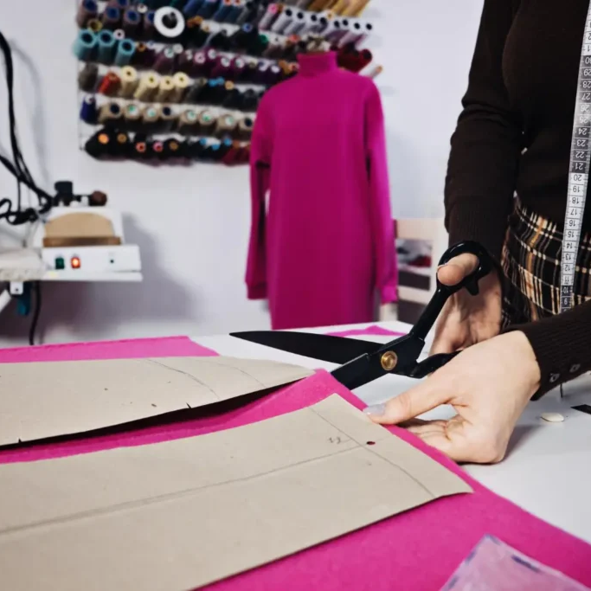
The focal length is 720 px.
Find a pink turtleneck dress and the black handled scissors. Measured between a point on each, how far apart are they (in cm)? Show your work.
Pink turtleneck dress: at (320, 198), depth ≈ 181.4 cm
Black handled scissors: at (376, 354), depth ≈ 72.5 cm
Offset across the image ≈ 31.5 cm
Depth offset = 181.4 - 72.5 = 108.9 cm
Distance = √(offset across the image² + depth offset²) = √(31.5² + 108.9²) = 113.4 cm
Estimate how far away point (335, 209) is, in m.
1.822
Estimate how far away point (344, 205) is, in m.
1.822
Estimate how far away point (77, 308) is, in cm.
186.9
